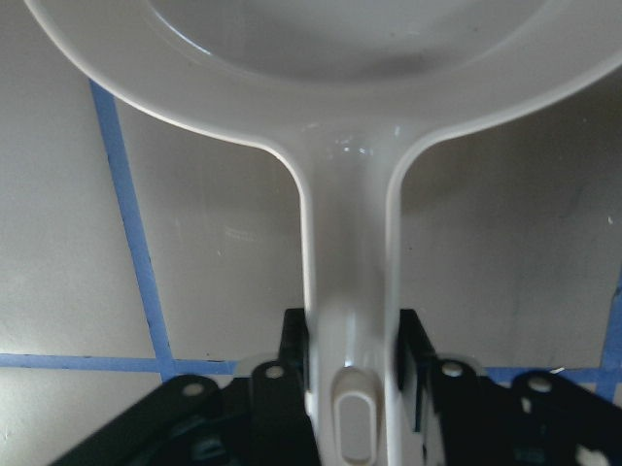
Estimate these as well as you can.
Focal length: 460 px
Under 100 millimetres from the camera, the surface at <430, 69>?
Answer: no
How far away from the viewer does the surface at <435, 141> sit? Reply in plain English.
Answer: It's roughly 136 millimetres from the lens.
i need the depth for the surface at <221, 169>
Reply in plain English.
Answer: I'd say 213 millimetres.
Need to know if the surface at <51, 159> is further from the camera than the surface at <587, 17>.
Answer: yes
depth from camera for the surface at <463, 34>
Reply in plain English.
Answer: Close to 173 millimetres.
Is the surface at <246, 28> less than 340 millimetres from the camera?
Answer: yes
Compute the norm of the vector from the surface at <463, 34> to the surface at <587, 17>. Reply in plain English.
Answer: Looks like 42 millimetres.
